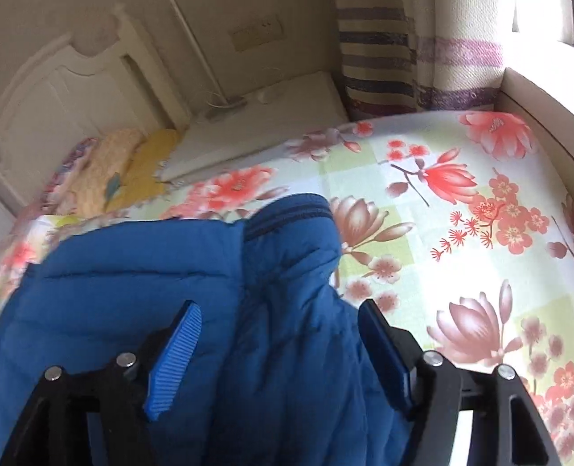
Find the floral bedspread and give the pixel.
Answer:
[481, 219]

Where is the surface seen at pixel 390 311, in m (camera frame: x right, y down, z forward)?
(0.066, 0.049, 0.161)

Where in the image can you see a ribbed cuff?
(294, 214)

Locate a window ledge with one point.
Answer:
(570, 121)

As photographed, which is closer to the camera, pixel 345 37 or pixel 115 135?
pixel 345 37

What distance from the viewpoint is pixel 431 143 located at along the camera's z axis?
239mm

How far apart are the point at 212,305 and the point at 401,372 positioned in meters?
0.131

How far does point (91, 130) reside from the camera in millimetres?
931

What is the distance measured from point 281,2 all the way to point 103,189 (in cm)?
85.2

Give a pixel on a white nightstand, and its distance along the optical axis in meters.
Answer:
(254, 130), 0.683 meters

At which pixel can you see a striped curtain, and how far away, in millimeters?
[392, 41], 457 millimeters

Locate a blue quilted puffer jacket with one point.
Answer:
(209, 308)

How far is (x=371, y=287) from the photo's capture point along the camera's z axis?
175 millimetres

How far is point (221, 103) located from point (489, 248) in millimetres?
948

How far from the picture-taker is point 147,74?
2.541ft

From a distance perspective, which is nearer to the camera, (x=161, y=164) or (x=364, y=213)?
(x=364, y=213)

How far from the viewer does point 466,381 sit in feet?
0.209

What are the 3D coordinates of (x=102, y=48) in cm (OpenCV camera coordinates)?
(-69.5, -70.8, 68.9)

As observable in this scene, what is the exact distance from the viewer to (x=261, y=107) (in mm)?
760

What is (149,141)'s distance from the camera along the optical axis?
2.985ft

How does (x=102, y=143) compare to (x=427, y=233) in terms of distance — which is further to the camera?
(x=102, y=143)

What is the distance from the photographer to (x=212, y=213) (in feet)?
0.902

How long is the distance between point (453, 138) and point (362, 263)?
16.8 cm
